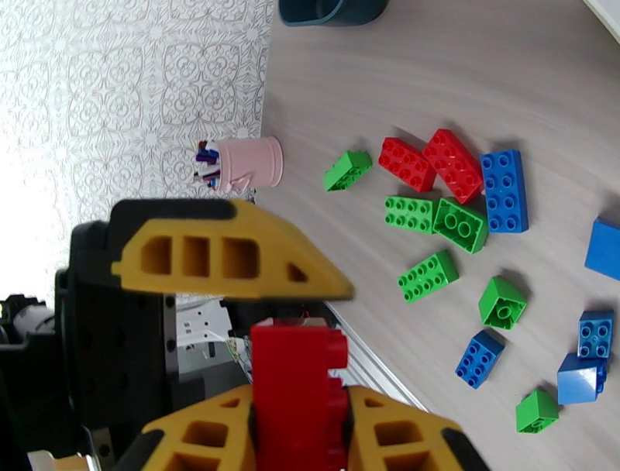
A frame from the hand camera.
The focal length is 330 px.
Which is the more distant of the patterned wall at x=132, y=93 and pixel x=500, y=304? patterned wall at x=132, y=93
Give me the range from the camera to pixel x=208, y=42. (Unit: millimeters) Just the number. 547
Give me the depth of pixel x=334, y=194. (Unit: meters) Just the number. 0.448
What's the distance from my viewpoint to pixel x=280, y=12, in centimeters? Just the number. 35.7
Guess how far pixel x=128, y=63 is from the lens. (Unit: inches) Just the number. 19.2
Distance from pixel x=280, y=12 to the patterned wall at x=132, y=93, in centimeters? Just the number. 35.3
